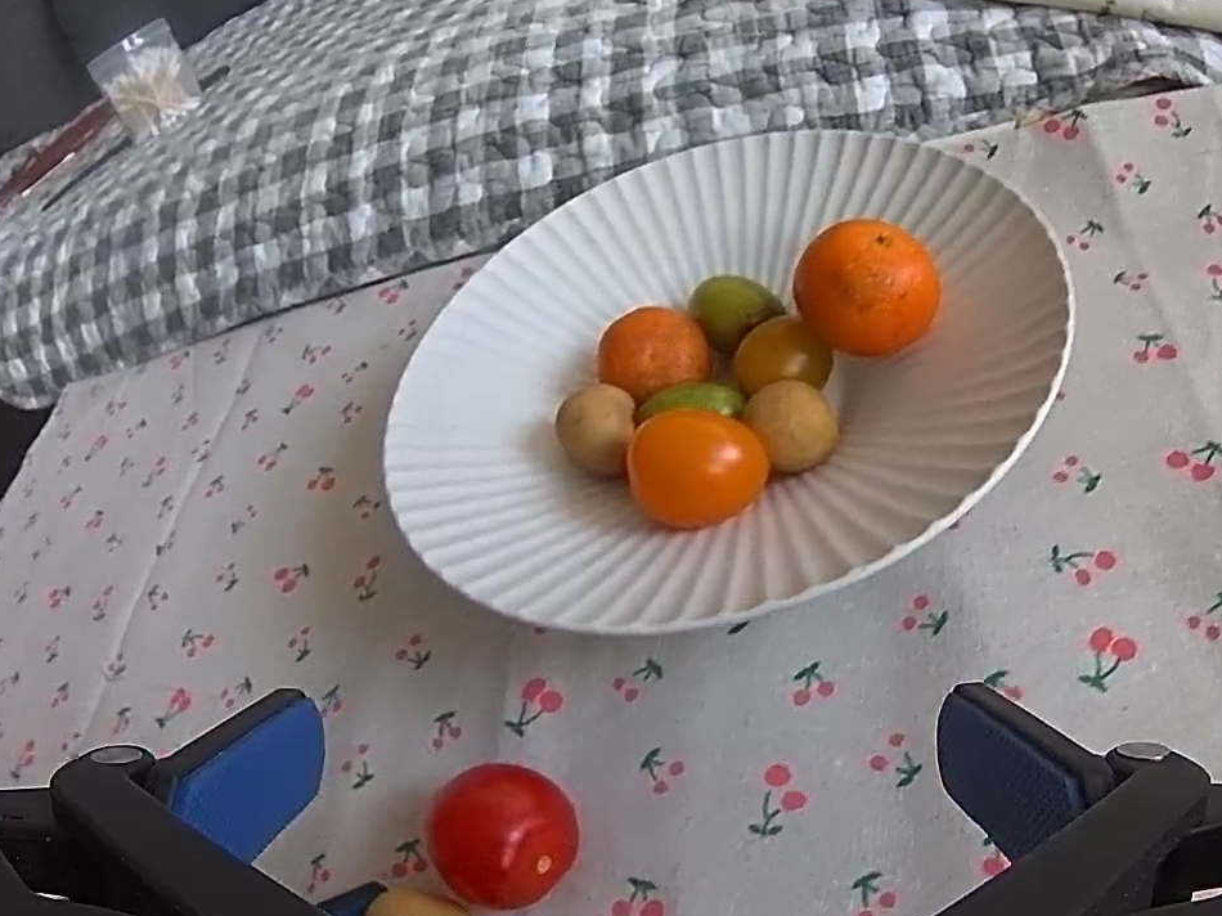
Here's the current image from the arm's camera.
- The largest orange at (866, 286) would linger in the frame longest under a pan in which direction, right or left?
= right
- Viewing this photo on a small screen that starts at the top and scrolls down, which of the red tomato at (502, 826) or the largest orange at (866, 286) comes into view last?
= the red tomato
- Suppose another picture is butted against this photo's left edge. Is the largest orange at (866, 286) nearer that shared border than the opposite edge?
= no
